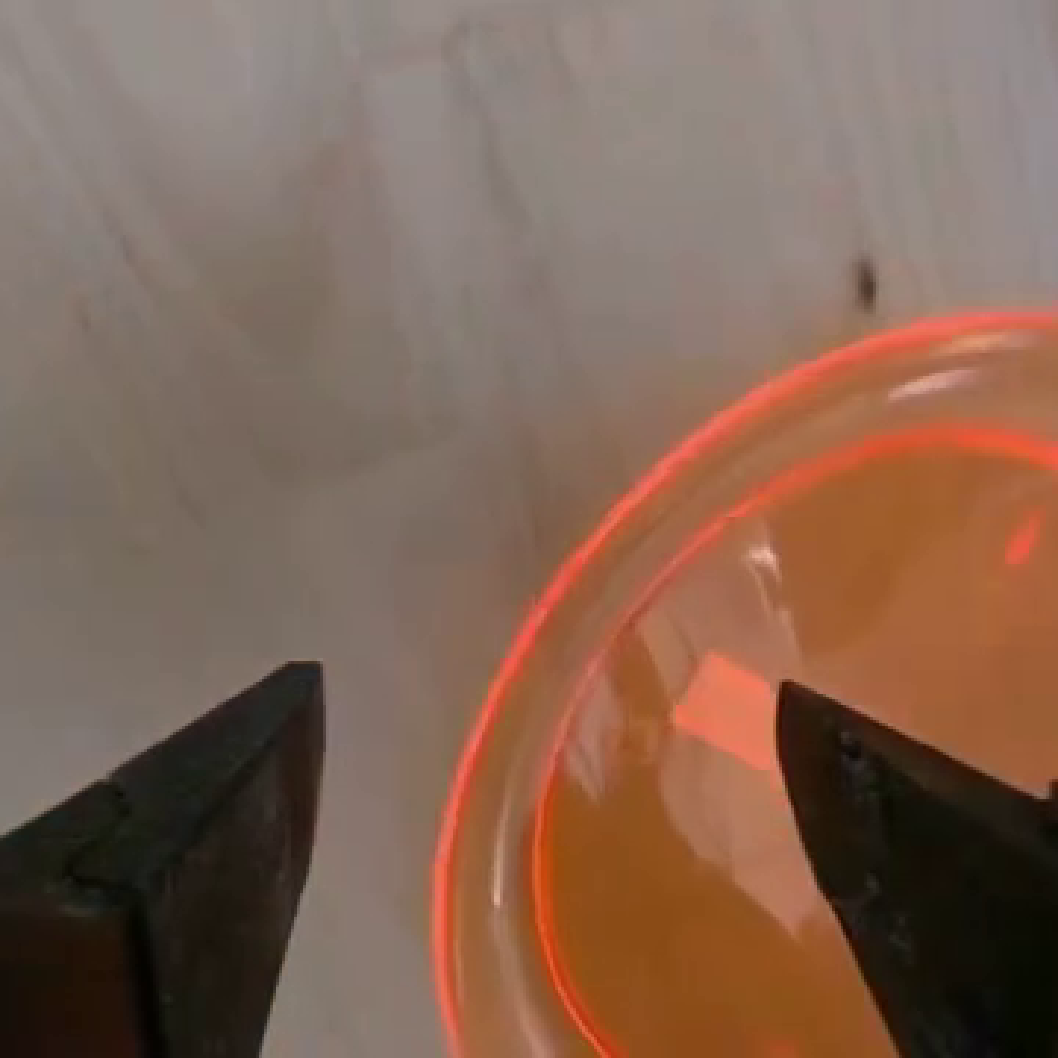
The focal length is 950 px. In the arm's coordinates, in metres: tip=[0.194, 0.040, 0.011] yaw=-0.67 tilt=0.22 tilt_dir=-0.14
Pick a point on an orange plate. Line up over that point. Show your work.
Orange plate: at (912, 706)
Spot straight below the gripper: (486, 617)
Gap right in the picture ≈ 0.068 m
Gap up in the picture ≈ -0.019 m
Picture right, in the arm's axes = (cos(yaw), sin(yaw)) = (cos(-0.67), sin(-0.67)) = (0.784, -0.621)
Picture up, in the arm's axes = (-sin(yaw), cos(yaw)) = (0.621, 0.784)
Move = gap right · picture right + gap up · picture up = 0.068 · (0.784, -0.621) + (-0.019) · (0.621, 0.784) = (0.042, -0.057) m
New position = tip + move = (0.194, 0.040) + (0.042, -0.057) = (0.236, -0.017) m
Length of the move = √(0.042² + (-0.057)²) = 0.071 m
Lined up already (within 0.02 m)? 0.071 ≥ 0.02, so no
